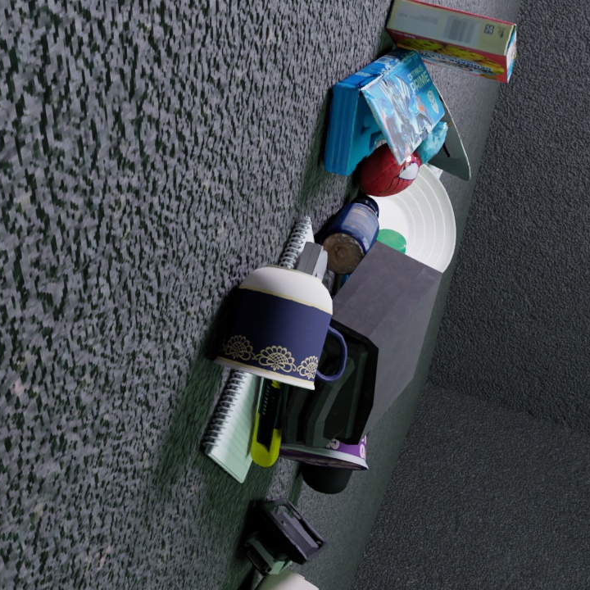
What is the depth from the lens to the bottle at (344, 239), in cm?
86.3
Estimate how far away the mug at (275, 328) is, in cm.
63.2
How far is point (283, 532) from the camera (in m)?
0.932
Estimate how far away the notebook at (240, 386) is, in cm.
77.1
